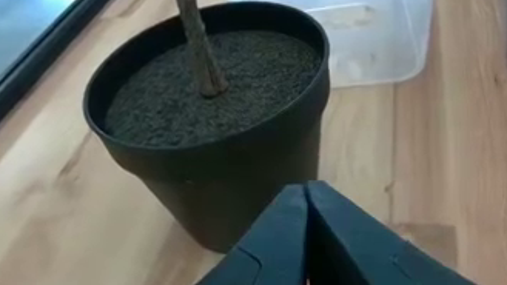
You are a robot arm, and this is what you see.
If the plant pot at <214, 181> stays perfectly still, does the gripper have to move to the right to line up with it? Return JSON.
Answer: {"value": false}
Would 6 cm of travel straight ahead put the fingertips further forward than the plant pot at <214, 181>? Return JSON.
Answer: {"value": false}
